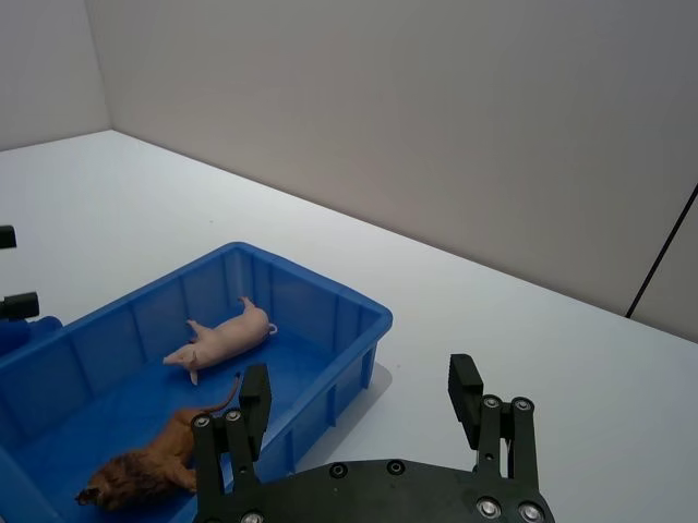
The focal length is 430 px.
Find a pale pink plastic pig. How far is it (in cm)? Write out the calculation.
Position in the image: (248, 329)
Endpoints: (173, 364), (259, 308)
Size in the image = √((259 − 173)² + (364 − 308)²) = 103 px
True size ≈ 8.5 cm
Distance from the camera = focal length × true size ÷ size in the image = 430 × 8.5 ÷ 103 = 35.5 cm
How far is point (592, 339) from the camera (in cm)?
43.3
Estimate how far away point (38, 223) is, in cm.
56.1
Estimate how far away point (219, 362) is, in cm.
36.1
